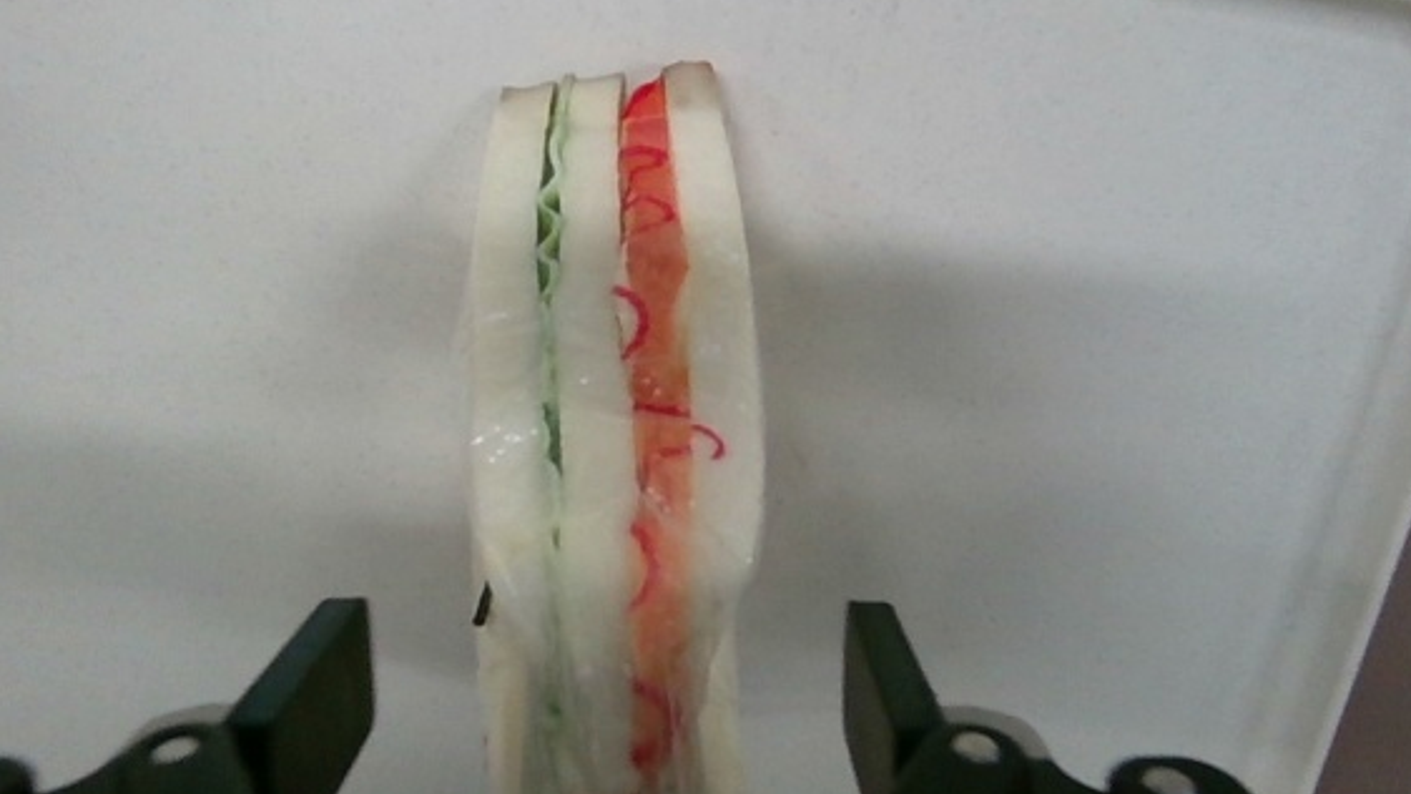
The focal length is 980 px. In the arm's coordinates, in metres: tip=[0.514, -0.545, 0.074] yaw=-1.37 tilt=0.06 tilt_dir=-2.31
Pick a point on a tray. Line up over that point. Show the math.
Tray: at (182, 204)
Spot straight below the gripper: (615, 629)
Gap right in the image ≈ -0.095 m
Gap up in the image ≈ 0.066 m
Image right, in the arm's axes = (cos(yaw), sin(yaw)) = (cos(-1.37), sin(-1.37)) = (0.199, -0.980)
Image up, in the arm's axes = (-sin(yaw), cos(yaw)) = (0.980, 0.199)
Move = gap right * image right + gap up * image up = -0.095 * (0.199, -0.980) + 0.066 * (0.980, 0.199) = (0.046, 0.106) m
Target = tip + move = (0.514, -0.545) + (0.046, 0.106) = (0.560, -0.439) m
Distance to move = sqrt(0.046^2 + 0.106^2) = 0.116 m
Lined up before moving (within 0.02 m)? 0.116 >= 0.02, so no
